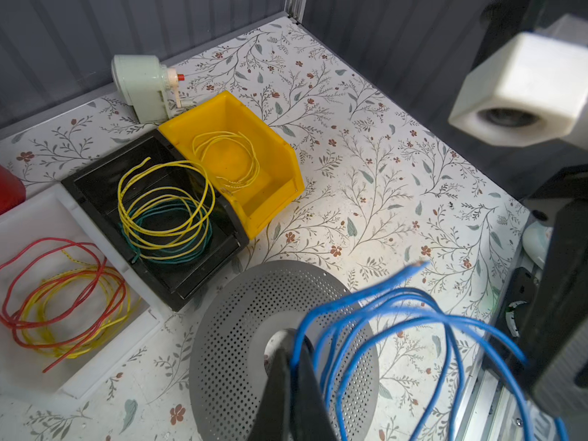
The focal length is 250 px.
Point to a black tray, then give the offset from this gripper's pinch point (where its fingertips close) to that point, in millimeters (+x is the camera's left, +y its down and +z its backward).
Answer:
[97, 186], offset (231, -88, -196)

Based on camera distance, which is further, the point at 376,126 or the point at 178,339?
the point at 376,126

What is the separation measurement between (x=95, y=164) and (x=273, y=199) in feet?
0.71

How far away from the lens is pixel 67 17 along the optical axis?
1.166 ft

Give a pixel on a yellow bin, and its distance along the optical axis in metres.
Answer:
(280, 168), 0.389 metres

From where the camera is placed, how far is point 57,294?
285mm

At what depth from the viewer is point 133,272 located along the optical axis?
0.25m

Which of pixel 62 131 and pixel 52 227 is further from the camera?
pixel 62 131

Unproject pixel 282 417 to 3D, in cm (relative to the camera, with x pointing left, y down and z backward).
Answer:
(0.3, 4.7, -6.3)

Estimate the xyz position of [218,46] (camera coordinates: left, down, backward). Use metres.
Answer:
(0.162, -0.350, -0.529)

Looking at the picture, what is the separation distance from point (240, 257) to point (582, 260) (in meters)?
0.32

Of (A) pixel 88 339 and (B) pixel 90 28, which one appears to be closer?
(A) pixel 88 339

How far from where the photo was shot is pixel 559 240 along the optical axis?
0.11 meters

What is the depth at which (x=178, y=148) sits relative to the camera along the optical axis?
1.038 feet

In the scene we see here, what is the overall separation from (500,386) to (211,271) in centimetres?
44.2

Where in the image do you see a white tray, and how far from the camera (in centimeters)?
(32, 213), 25.7 centimeters

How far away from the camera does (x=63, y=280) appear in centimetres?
28.0

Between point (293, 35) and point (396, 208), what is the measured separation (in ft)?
1.52

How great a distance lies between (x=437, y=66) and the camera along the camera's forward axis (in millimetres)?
543

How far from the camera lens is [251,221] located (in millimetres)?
333
